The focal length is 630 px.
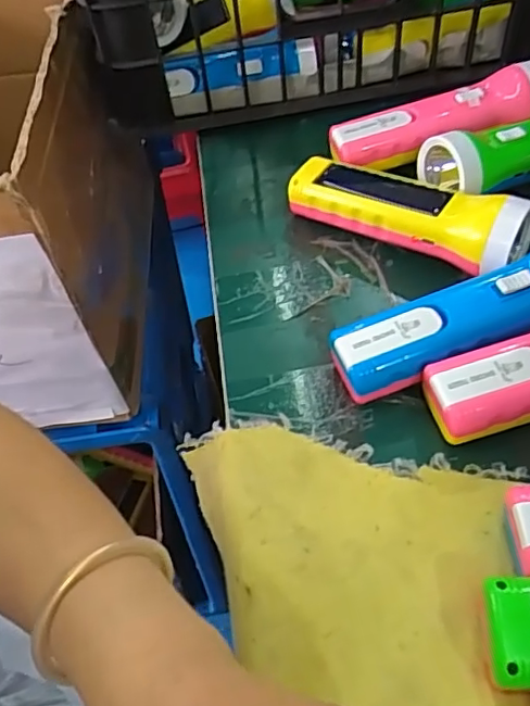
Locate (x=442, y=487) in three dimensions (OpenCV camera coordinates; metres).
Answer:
(0.091, 0.068, 0.322)

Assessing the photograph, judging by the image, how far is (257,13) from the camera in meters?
0.509

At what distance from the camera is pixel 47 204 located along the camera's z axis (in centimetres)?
41.5

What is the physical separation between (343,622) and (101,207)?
14.87 inches

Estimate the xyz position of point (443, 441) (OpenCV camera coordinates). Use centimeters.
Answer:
(9.6, 4.7, 33.7)

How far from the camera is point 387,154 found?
0.462m

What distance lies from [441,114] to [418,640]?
0.359 metres

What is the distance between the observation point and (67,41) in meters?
0.517

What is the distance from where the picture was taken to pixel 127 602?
0.761 ft

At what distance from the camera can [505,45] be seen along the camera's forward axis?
0.521 metres

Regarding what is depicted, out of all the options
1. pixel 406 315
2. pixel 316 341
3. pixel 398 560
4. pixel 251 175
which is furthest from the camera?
pixel 251 175

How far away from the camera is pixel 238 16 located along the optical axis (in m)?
0.506

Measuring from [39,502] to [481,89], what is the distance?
0.411 m

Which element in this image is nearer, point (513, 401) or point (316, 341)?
point (513, 401)

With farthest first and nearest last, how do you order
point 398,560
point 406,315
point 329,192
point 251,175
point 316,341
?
1. point 251,175
2. point 329,192
3. point 316,341
4. point 406,315
5. point 398,560

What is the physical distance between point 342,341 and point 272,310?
0.252 ft

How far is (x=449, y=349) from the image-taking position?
340 mm

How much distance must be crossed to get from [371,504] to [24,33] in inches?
23.56

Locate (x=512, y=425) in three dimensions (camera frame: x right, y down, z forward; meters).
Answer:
(0.129, 0.038, 0.329)

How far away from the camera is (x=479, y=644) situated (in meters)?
0.276

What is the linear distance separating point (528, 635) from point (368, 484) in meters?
0.102

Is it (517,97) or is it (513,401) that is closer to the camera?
(513,401)
